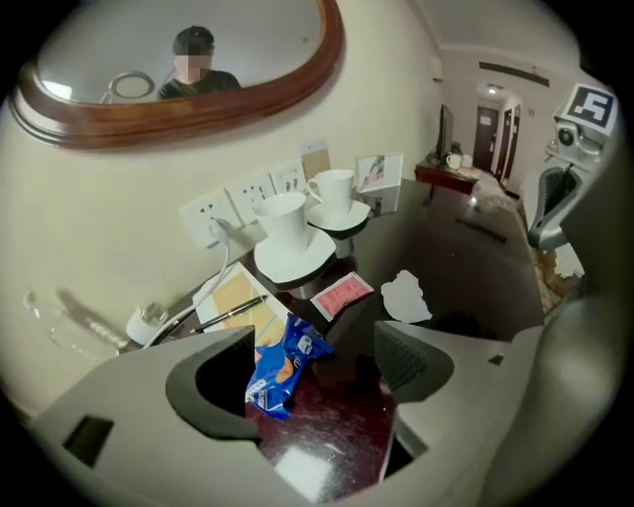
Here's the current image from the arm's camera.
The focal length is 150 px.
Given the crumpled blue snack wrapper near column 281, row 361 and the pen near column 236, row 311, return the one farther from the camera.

pen

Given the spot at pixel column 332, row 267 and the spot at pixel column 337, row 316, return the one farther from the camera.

spot at pixel column 332, row 267

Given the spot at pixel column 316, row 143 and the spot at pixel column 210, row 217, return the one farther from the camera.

spot at pixel column 316, row 143

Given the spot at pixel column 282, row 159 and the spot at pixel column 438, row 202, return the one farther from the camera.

spot at pixel column 438, row 202

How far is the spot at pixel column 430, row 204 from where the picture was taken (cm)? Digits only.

34

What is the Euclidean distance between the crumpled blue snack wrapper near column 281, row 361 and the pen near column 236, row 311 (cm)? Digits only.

11

